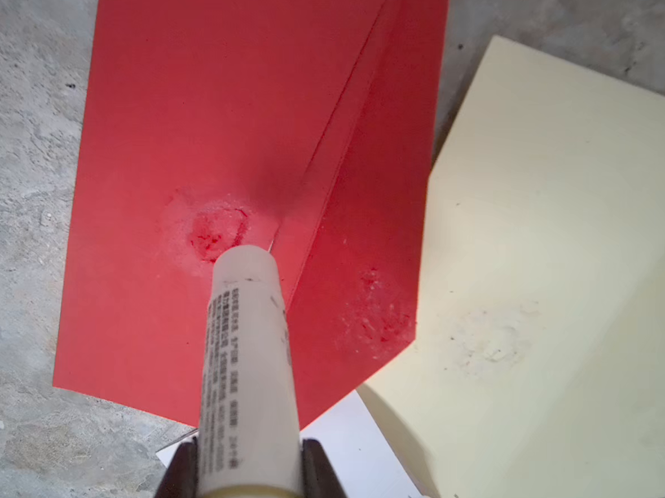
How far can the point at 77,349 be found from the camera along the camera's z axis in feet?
0.581

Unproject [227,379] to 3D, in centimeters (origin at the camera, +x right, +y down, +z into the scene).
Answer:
(-2.6, 3.0, 8.9)

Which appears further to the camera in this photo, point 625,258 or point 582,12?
point 625,258

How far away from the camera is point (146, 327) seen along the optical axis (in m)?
0.178

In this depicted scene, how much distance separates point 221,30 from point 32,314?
0.531ft

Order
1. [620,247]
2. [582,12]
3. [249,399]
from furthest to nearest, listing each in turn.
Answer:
[620,247] > [582,12] > [249,399]

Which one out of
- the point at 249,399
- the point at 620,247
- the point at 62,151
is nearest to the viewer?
the point at 249,399

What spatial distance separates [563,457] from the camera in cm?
24.0

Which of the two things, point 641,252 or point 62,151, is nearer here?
point 62,151

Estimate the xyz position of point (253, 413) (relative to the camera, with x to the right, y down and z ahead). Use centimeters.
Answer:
(-1.8, 3.4, 8.3)

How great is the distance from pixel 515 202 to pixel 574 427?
0.126 metres

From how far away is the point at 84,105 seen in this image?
0.140 meters

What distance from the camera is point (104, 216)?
0.156m

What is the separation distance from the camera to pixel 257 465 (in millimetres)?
75

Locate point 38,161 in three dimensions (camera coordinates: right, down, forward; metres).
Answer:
(-0.132, -0.037, 0.144)

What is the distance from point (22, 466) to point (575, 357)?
0.318 metres

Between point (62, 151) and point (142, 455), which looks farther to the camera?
point (142, 455)

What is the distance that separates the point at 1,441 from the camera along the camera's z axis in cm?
19.2

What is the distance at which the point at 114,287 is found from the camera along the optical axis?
0.168 metres

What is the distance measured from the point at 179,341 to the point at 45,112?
11.9 centimetres

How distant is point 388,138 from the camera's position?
0.154 meters

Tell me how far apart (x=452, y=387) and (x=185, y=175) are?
0.552 ft

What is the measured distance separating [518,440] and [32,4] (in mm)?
304
